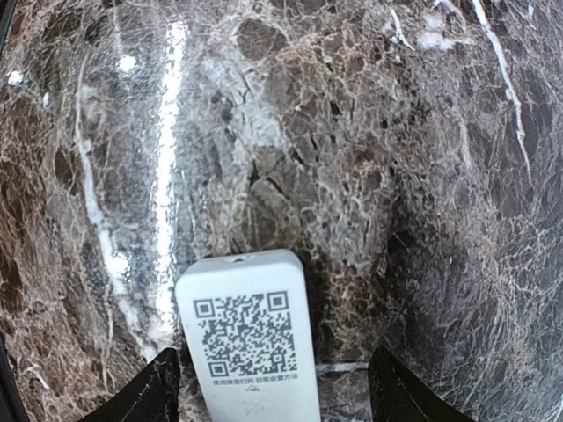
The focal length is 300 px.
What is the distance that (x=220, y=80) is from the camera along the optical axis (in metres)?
0.092

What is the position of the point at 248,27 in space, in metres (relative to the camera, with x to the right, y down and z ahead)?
(-0.009, -0.063, 0.090)

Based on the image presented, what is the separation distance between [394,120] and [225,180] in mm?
60

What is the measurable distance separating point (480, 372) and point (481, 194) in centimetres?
8.0

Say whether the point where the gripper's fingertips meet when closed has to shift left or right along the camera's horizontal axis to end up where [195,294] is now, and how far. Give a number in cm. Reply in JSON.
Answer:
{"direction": "left", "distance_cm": 2.1}

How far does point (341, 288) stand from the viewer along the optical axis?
3.82 inches

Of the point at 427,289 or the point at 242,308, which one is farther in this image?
the point at 427,289

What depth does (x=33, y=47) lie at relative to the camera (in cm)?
9.1

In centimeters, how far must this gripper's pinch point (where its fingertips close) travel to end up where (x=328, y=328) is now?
2.3

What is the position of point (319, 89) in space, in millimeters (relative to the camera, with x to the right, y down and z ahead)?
(15, -40, 92)

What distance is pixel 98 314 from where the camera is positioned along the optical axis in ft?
0.324

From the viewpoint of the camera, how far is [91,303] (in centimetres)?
9.9

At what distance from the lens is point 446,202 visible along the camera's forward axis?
0.094 metres

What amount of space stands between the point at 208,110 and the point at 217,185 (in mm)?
25

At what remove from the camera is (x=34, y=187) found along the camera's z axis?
0.313 ft

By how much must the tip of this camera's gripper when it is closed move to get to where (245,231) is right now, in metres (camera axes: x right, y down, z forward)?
(-0.009, -0.046, 0.002)

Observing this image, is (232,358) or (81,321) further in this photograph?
(81,321)

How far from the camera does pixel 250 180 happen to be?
0.310 feet

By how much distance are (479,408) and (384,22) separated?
0.177 m

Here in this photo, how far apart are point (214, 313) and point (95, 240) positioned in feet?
0.183

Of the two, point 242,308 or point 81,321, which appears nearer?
point 242,308

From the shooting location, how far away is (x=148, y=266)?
0.319 ft

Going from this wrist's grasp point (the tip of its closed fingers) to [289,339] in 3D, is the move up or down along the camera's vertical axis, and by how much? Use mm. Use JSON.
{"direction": "up", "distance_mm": 17}

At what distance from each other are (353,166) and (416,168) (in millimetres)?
23

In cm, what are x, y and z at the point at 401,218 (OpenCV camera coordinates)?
(4.3, 0.2, 9.5)
